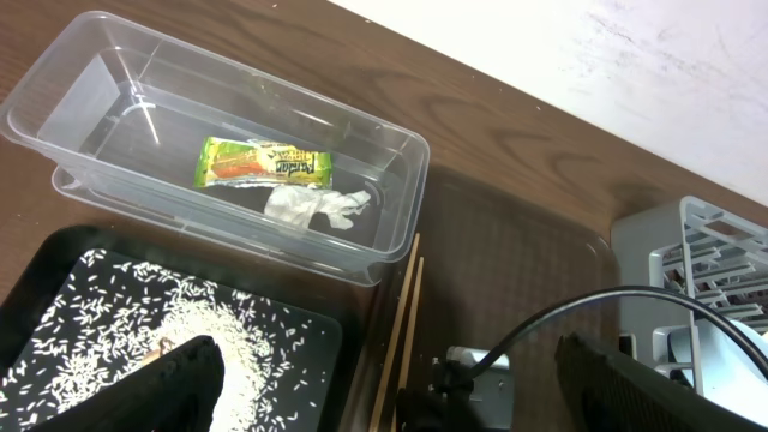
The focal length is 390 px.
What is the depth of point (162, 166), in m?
0.393
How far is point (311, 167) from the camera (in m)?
0.417
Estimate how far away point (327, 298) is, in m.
0.394
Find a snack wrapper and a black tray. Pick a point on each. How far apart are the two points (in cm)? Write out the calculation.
Snack wrapper: at (257, 162), depth: about 40.9 cm
Black tray: at (73, 240), depth: about 34.4 cm
Difference across the image: about 16.3 cm
Depth difference = 40.9 - 34.4 = 6.5 cm
Straight-line distance = sqrt(difference across the image^2 + depth difference^2) = sqrt(16.3^2 + 6.5^2) = 17.5 cm
